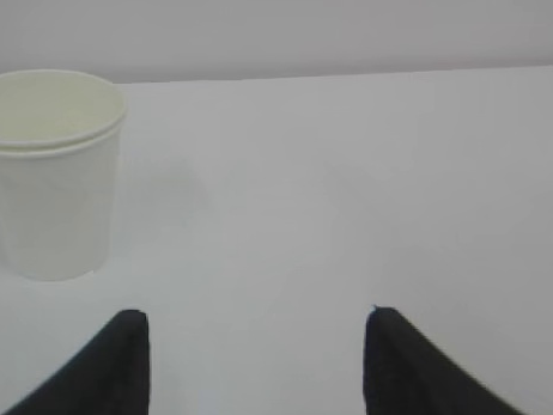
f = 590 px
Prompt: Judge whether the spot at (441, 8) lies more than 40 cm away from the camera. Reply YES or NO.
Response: YES.

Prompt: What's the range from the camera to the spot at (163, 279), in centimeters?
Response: Approximately 29.5 cm.

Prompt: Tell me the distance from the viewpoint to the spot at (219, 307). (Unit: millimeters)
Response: That's 283 mm.

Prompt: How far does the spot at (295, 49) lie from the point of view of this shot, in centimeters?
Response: I'd say 51.9 cm.

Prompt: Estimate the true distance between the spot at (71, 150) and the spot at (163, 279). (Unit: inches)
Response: Approximately 3.4 in.

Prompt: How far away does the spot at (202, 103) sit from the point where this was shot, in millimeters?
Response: About 452 mm.

